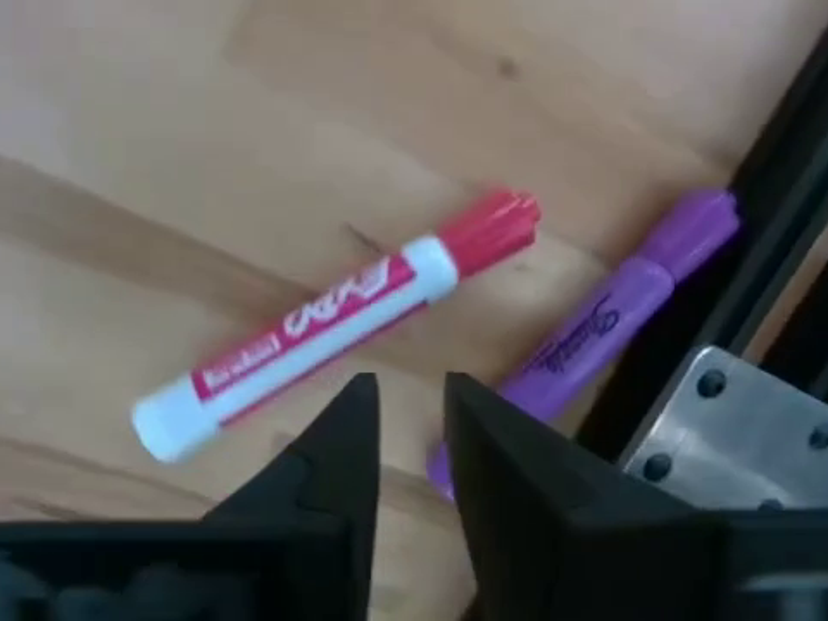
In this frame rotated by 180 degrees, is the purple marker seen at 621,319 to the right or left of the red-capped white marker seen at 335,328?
left

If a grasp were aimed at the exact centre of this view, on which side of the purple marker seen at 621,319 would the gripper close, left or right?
left

